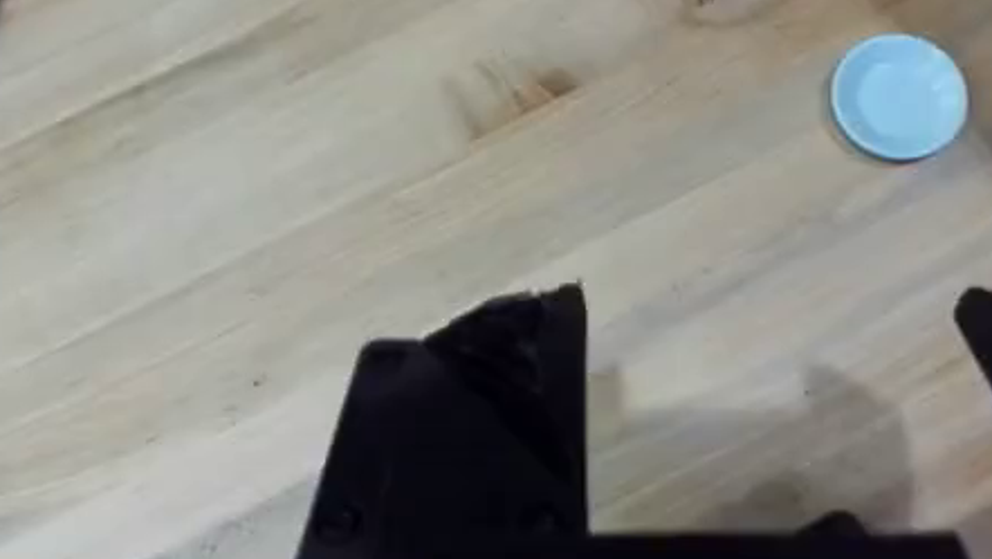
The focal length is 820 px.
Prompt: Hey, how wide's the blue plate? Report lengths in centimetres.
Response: 7.9

